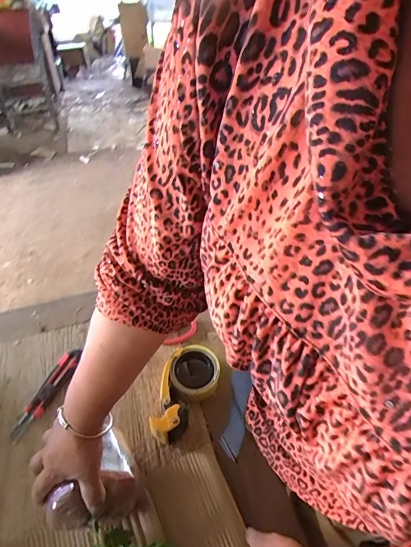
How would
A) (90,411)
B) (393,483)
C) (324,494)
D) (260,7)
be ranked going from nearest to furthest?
(260,7)
(393,483)
(324,494)
(90,411)

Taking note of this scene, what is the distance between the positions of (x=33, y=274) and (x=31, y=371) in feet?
4.042

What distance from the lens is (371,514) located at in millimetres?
205

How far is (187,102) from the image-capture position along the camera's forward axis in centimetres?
20.1

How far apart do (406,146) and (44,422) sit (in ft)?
2.209

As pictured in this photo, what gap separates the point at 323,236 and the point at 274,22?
105mm

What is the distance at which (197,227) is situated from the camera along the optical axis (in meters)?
0.263

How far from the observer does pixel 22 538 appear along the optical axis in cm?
49.0

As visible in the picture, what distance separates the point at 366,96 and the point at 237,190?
9.8 cm

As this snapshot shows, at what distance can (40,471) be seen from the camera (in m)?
0.455

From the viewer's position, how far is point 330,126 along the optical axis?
0.404 feet

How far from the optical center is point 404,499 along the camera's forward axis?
0.174 m

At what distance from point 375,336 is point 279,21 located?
0.156 meters

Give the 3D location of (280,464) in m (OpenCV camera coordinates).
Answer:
(0.084, 0.213, 0.389)

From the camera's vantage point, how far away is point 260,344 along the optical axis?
8.76 inches

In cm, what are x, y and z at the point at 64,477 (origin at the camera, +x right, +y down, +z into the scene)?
(-17.3, 25.1, 43.0)

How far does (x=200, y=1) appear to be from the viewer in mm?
173

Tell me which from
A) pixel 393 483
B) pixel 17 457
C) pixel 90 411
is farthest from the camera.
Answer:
pixel 17 457

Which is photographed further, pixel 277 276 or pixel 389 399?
pixel 277 276

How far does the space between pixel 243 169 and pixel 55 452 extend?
0.415 meters

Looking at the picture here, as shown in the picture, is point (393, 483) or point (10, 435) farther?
point (10, 435)

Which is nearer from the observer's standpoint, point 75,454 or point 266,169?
point 266,169

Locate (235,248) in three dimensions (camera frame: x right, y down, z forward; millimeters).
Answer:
(20, -17, 223)
